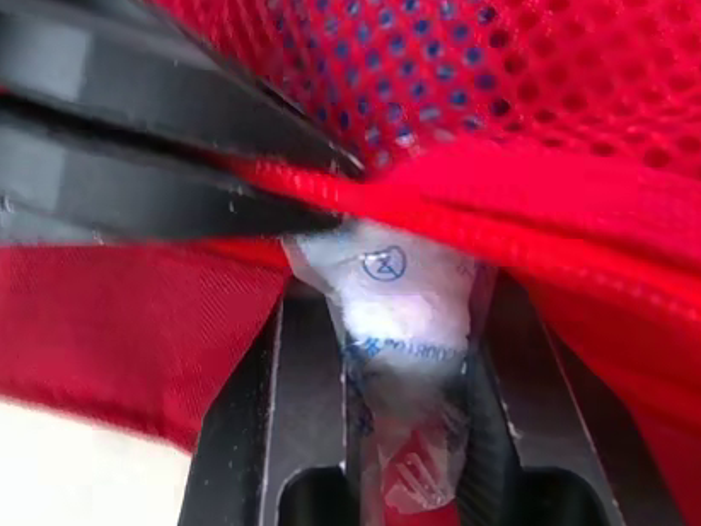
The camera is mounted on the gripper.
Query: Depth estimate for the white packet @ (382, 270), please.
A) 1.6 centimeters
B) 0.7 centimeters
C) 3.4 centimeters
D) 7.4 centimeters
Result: D
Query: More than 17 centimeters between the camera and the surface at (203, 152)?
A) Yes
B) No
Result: B
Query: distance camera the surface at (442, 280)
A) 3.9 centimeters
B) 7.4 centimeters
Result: B
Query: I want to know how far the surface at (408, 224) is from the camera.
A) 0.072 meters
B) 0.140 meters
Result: A
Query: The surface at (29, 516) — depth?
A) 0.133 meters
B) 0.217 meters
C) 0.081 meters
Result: A
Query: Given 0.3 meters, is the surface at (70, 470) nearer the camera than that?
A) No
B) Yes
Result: B
